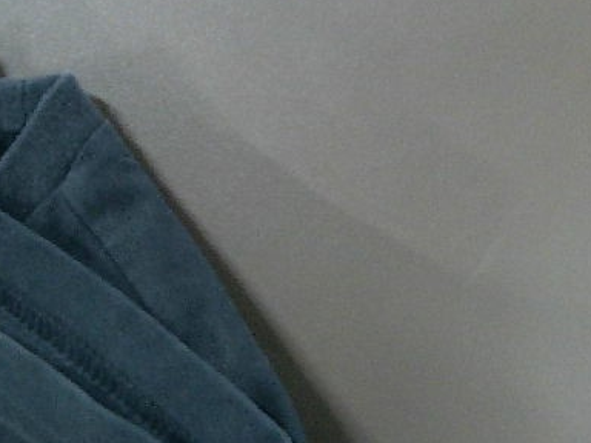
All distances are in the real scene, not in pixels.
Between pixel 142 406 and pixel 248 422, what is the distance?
1.05 inches

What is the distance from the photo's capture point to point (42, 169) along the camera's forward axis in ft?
0.606

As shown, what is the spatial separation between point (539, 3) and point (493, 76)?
21mm

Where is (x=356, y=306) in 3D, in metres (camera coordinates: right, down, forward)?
(0.016, 0.023, 0.193)

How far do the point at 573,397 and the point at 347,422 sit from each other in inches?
2.31

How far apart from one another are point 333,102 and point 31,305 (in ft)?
0.311

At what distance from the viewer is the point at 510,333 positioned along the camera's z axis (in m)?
0.192

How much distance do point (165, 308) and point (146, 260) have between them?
13 millimetres

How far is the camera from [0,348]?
0.585 feet

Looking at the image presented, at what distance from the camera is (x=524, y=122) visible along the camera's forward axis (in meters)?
0.187

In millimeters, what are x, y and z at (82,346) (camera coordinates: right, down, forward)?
(-54, 32, 178)

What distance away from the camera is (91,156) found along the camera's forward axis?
18.5 cm

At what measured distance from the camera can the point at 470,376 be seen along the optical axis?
0.194 meters

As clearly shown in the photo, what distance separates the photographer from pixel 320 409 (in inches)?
7.72

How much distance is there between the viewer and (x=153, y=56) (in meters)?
0.189

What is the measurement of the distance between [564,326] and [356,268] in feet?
0.180

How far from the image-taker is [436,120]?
0.617 feet

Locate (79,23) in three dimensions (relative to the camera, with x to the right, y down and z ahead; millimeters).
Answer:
(-59, -54, 189)
